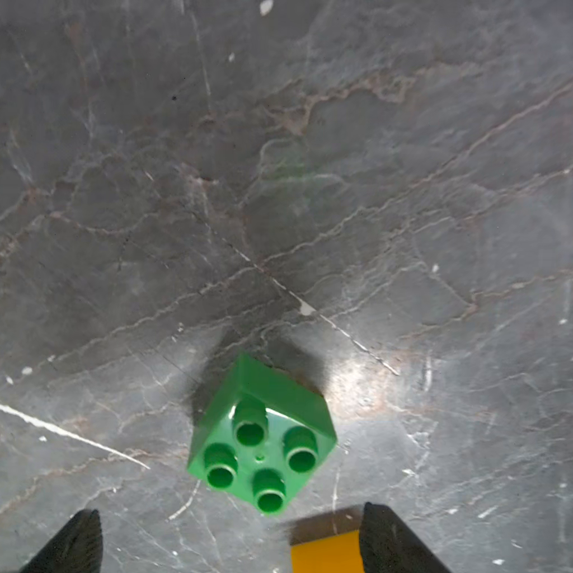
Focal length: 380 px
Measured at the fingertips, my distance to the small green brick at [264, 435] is 2.4 centimeters.
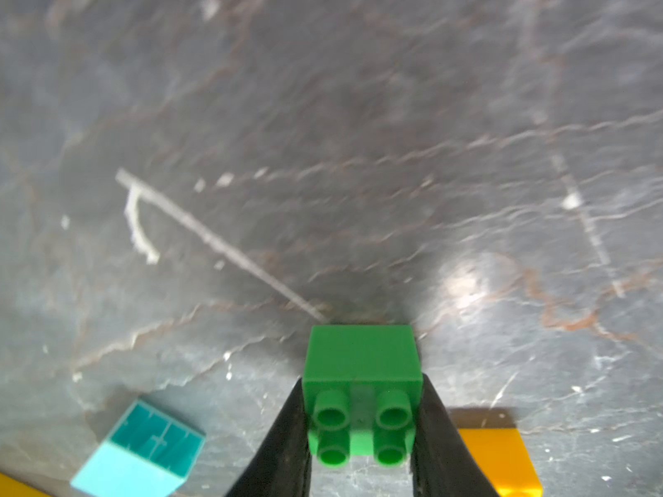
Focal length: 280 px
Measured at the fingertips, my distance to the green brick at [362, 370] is 2.7 centimeters.
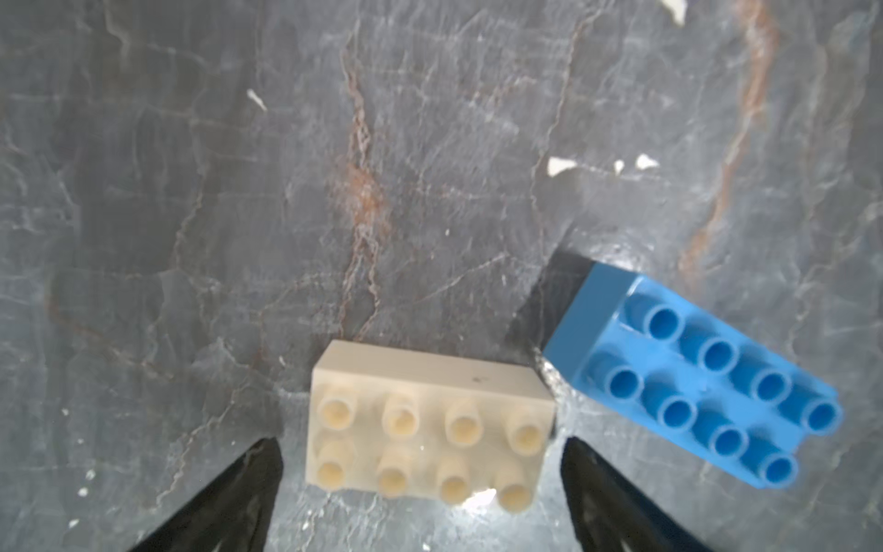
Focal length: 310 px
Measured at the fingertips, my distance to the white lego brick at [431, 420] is 2.3 centimeters.
